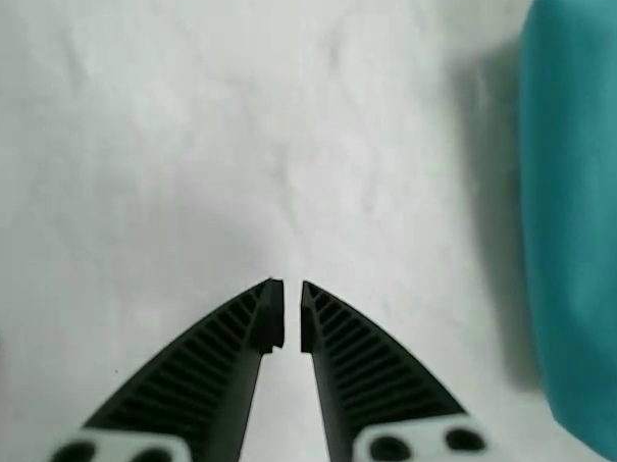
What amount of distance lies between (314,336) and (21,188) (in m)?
0.11

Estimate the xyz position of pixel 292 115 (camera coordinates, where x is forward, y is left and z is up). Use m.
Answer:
(0.140, 0.005, 0.035)

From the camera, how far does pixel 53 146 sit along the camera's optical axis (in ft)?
0.48

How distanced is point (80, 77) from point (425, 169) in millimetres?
111

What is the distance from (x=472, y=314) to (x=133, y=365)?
0.371 feet

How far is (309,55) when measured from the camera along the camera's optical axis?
13.7cm

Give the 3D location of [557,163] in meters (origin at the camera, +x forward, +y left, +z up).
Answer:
(0.123, -0.066, 0.018)

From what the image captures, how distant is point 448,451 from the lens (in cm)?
7.4

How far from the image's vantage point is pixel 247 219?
146 mm

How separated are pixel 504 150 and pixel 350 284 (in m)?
0.06

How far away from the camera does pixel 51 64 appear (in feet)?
0.47

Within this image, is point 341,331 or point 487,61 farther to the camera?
point 487,61

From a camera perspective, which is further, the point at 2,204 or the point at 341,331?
the point at 2,204

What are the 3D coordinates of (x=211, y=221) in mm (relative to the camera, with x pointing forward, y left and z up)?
(147, 31, 3)

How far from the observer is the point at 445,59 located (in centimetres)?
13.4

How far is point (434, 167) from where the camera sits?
139 millimetres

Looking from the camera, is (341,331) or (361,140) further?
(361,140)

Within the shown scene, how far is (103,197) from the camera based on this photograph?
5.85 inches

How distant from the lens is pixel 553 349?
0.440 ft

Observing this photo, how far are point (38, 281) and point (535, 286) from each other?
0.16 metres

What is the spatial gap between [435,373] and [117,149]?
124 millimetres
